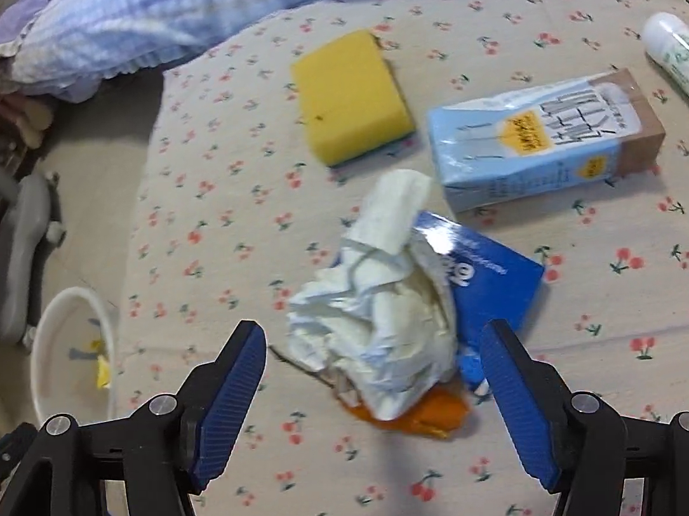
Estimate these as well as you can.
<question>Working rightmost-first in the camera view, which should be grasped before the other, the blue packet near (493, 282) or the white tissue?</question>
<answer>The blue packet.</answer>
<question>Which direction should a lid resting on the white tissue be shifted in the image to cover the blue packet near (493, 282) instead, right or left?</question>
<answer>Right.</answer>
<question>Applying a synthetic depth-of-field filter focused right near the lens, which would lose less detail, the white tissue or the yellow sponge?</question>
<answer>The white tissue.</answer>
